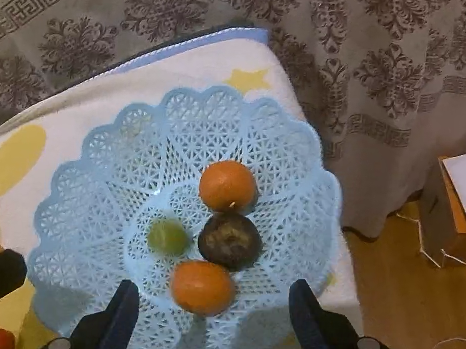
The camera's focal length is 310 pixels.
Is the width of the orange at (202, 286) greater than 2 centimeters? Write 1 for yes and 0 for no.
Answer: 1
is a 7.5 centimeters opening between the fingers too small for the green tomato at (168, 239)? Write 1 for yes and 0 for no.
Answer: 0
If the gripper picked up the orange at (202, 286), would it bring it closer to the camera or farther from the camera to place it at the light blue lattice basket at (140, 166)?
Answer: farther
